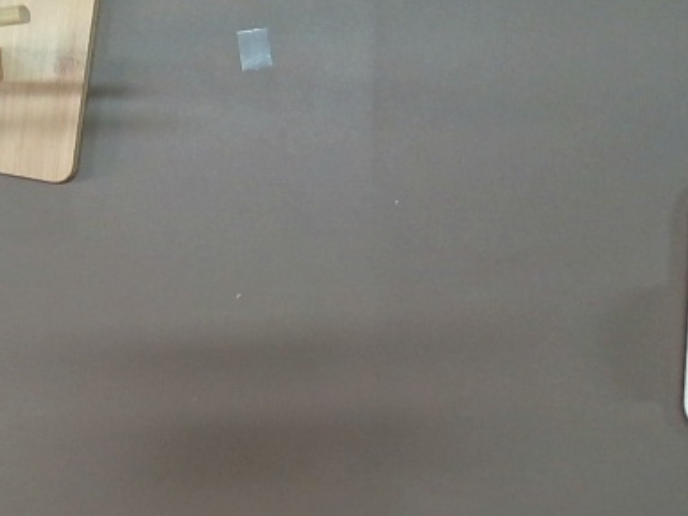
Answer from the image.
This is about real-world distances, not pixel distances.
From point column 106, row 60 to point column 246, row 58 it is 10.9 cm.
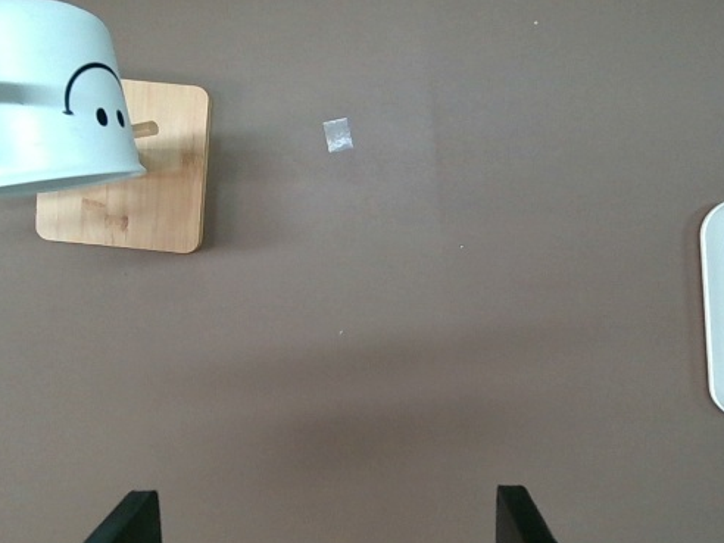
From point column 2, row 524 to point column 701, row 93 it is 83.0 cm.
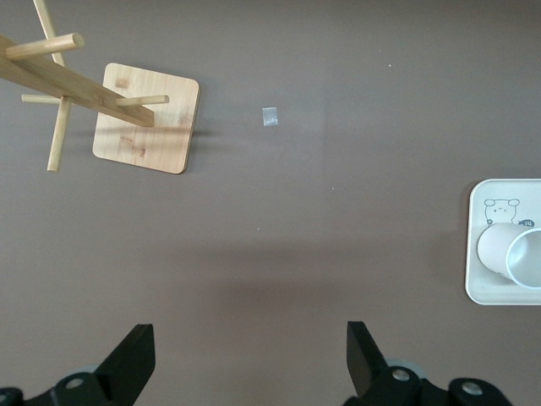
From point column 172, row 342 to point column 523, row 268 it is 63.2 cm.
